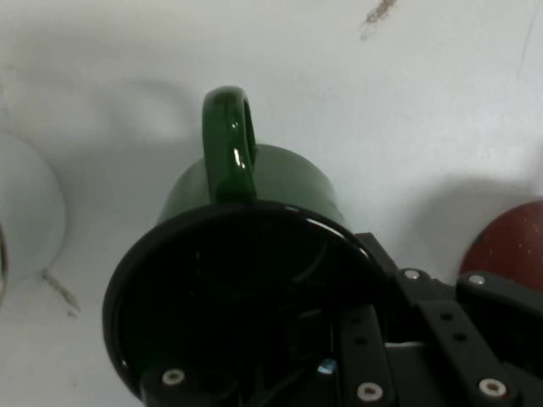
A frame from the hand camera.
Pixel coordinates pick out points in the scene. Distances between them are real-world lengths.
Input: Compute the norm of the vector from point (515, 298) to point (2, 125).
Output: The straight-line distance between point (515, 298) and point (2, 125) is 22.3 centimeters.
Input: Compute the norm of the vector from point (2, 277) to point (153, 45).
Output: The straight-line distance between point (2, 277) and point (153, 45) is 12.2 centimeters.
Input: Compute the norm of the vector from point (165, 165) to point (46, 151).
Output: The straight-line distance between point (165, 165) and point (46, 151) is 5.5 centimeters.
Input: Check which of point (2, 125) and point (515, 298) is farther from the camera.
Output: Between point (2, 125) and point (515, 298), the greater distance from the camera belongs to point (2, 125).
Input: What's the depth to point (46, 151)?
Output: Seen from the camera, point (46, 151) lies at a depth of 24.2 centimeters.
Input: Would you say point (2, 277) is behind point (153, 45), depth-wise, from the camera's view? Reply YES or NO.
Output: NO.
